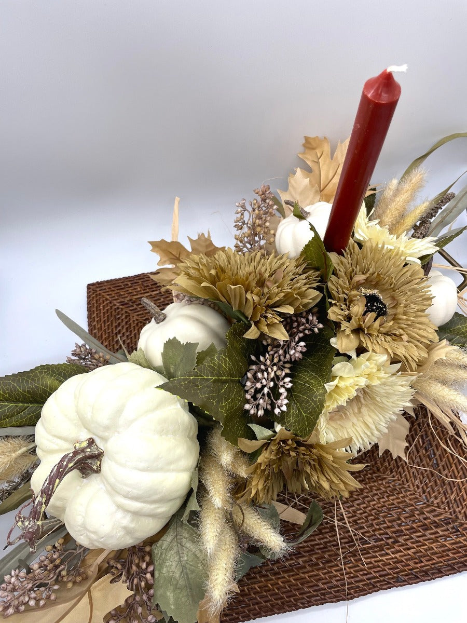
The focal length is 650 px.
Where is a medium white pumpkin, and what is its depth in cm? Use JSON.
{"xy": [127, 458], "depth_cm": 48.6}
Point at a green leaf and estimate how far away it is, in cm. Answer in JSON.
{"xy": [220, 385], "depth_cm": 49.0}
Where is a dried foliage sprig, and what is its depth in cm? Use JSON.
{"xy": [277, 367], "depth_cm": 52.4}
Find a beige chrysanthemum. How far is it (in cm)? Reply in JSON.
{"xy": [251, 286], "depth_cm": 49.2}
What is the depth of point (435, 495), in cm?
65.1
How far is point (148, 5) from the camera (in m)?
0.639
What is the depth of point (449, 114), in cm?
75.3
